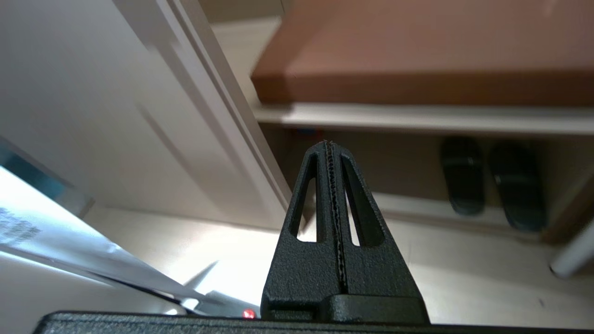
Seen from the camera, the spot at <389, 73> lies at a depth of 578 mm.
The distance of the spot at <357, 146> from the bench seen at <417, 55> is about 480 mm.
Measured in 3D, the distance from the spot at <389, 73> to the spot at <436, 276> is 546 mm.
By my estimate, the bench seen at <417, 55> is 571 mm from the camera.
By my estimate, the spot at <526, 53> is 505 mm from the camera.
